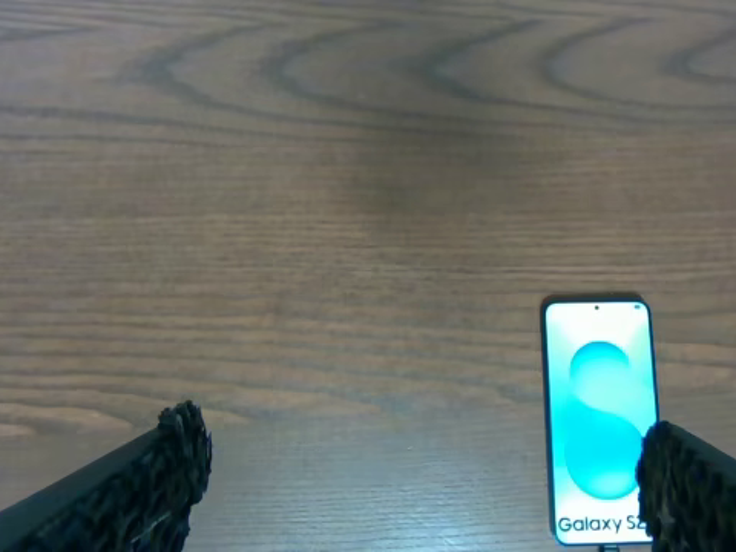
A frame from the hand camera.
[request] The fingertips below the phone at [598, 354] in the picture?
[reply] Yes.
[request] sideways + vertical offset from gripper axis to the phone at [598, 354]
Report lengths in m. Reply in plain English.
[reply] Shift 0.118m right and 0.122m down.
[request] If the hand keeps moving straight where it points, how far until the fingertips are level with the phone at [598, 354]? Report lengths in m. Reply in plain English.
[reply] 0.207m in the pointing direction.
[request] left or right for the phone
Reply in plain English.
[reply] Right, as far as I can tell.
